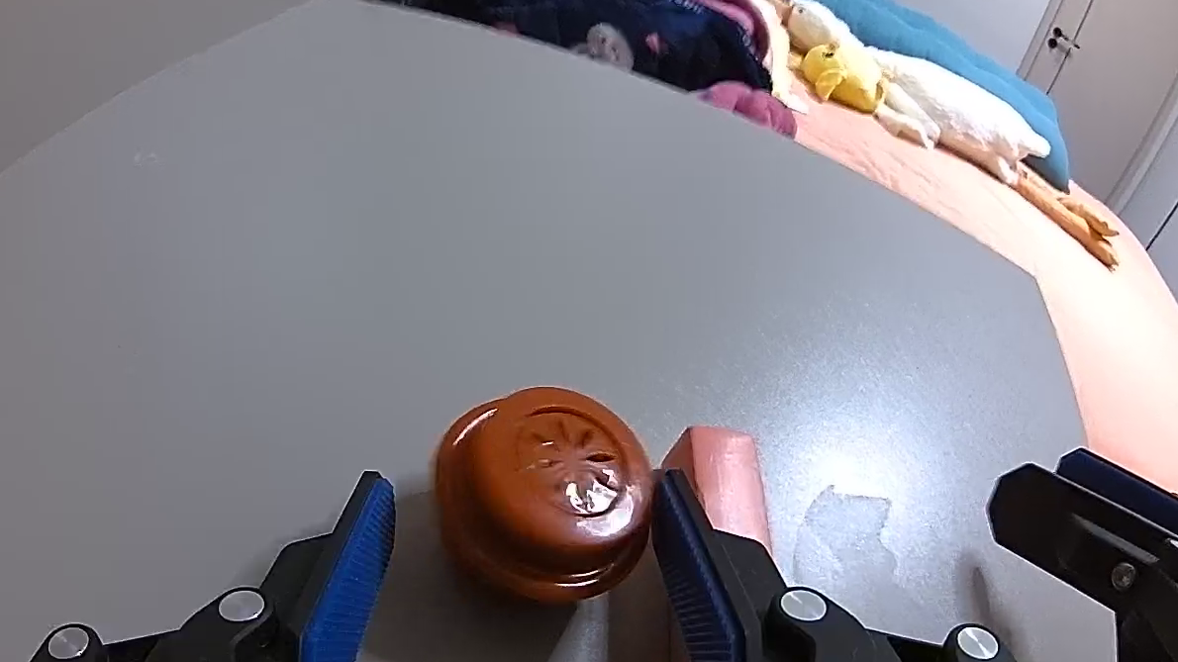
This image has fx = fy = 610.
Q1. I'd like the distance from the camera to the orange round lid located at (541,478). Tell me briefly.
A1. Looks like 4.2 inches.

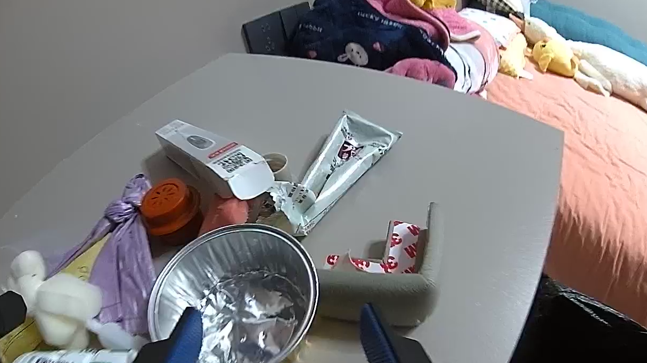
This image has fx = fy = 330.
Q2. I'd like the distance from the camera to the foil bowl located at (250,278). Tell me briefly.
A2. Looks like 6.8 inches.

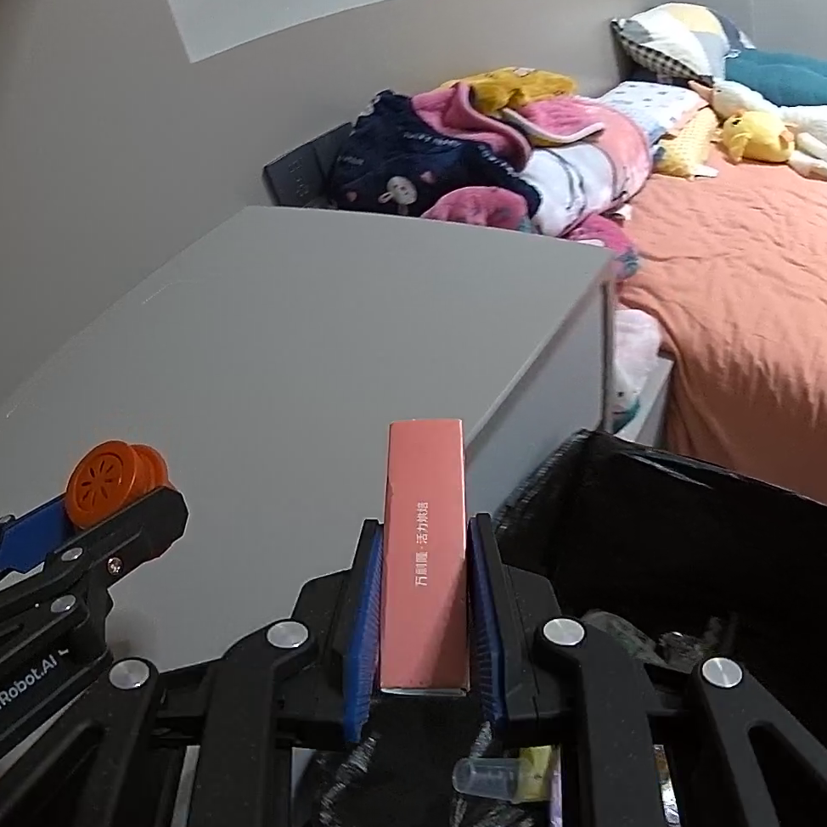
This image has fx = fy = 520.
Q3. I'd like the distance from the camera to the pink box located at (426,505). Tell me briefly.
A3. Looks like 4.6 inches.

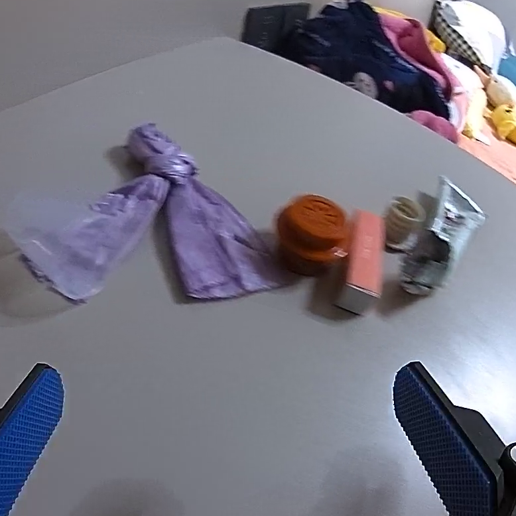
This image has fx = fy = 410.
Q4. I'd like the distance from the camera to the pink box located at (362,286). Tell me briefly.
A4. Looks like 8.2 inches.

